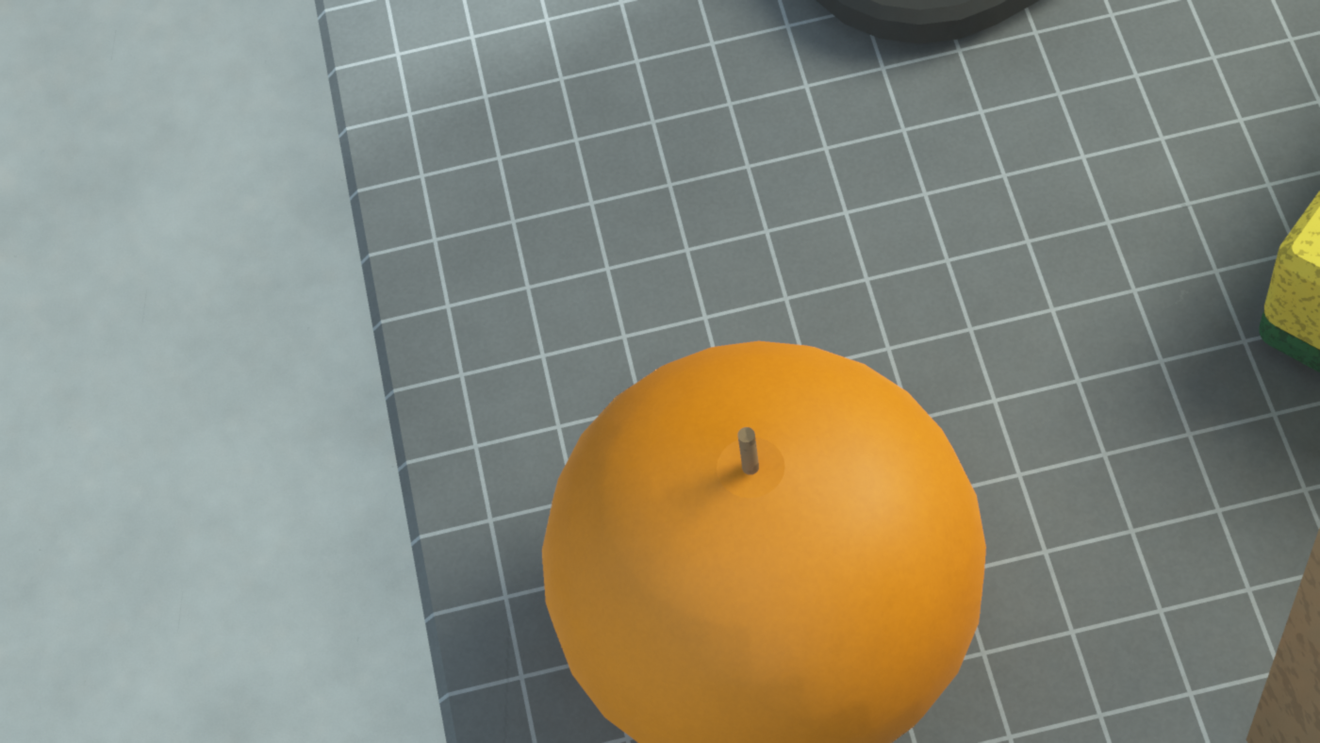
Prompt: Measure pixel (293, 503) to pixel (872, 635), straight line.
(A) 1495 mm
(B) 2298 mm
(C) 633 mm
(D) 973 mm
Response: D

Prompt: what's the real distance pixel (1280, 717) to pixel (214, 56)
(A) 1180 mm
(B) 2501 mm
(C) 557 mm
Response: A

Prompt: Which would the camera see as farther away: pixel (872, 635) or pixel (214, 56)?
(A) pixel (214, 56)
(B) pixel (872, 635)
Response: A

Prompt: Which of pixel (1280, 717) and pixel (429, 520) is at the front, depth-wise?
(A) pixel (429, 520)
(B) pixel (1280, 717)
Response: B

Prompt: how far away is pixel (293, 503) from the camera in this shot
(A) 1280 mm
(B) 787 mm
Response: A

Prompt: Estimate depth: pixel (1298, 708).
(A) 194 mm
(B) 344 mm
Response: B

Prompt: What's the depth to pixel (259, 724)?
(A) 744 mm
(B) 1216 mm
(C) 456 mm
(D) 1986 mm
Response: B

